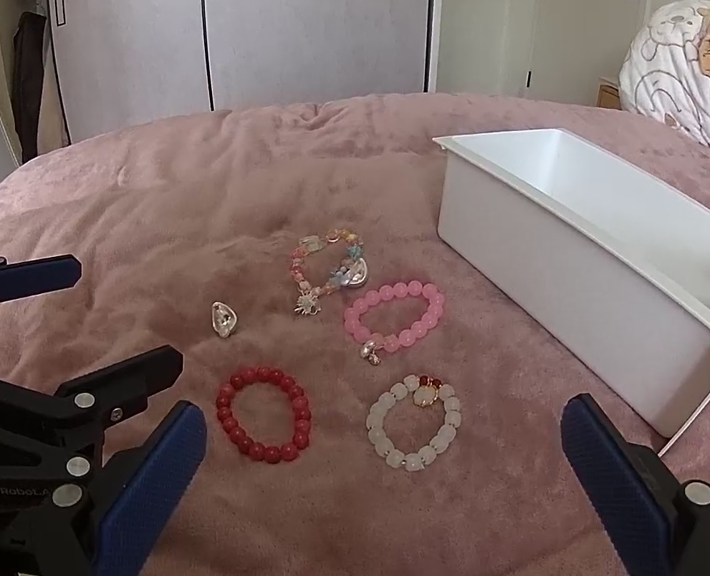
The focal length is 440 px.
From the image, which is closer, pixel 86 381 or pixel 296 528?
pixel 86 381

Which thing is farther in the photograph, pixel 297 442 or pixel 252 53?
pixel 252 53

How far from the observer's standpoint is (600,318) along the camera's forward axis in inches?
10.33

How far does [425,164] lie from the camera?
52.1 centimetres

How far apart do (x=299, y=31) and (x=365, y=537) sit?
1733 millimetres

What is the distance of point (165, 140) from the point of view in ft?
1.84

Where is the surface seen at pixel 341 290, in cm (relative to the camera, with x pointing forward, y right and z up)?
(36.0, -1.1, -0.2)

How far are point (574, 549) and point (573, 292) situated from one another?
0.17 metres

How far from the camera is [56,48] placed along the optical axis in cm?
127.4

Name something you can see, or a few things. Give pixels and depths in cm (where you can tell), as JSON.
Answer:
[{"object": "pink bead bracelet", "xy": [395, 318]}, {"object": "white open bin", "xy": [608, 257], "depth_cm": 23.9}, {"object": "red bead bracelet", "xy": [264, 414]}, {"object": "multicolour charm bracelet", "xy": [330, 264]}, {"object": "white bead bracelet", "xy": [415, 421]}]

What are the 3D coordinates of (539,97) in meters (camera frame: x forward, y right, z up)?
(2.353, 1.118, 1.170)

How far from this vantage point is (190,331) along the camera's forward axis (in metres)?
0.32

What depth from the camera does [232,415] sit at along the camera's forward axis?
0.27m

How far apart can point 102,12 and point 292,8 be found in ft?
2.53

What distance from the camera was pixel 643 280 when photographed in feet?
0.72

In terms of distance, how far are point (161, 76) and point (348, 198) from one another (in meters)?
1.48

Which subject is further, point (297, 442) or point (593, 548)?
point (297, 442)

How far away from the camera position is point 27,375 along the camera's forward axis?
10.16 inches
